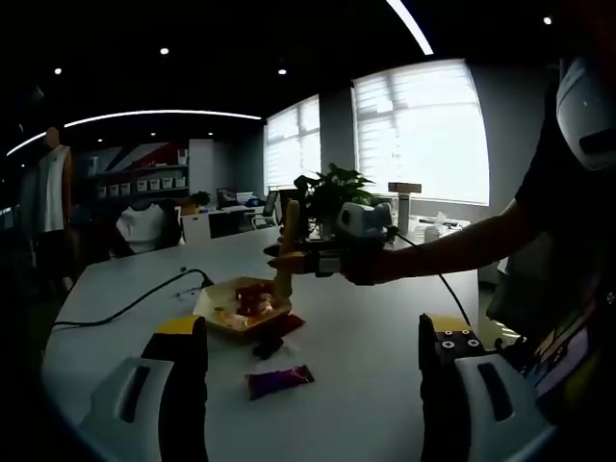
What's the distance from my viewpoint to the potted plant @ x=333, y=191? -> 89.9 centimeters
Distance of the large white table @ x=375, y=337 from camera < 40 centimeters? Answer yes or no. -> yes
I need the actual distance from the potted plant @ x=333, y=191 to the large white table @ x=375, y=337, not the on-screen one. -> 69.8 centimeters
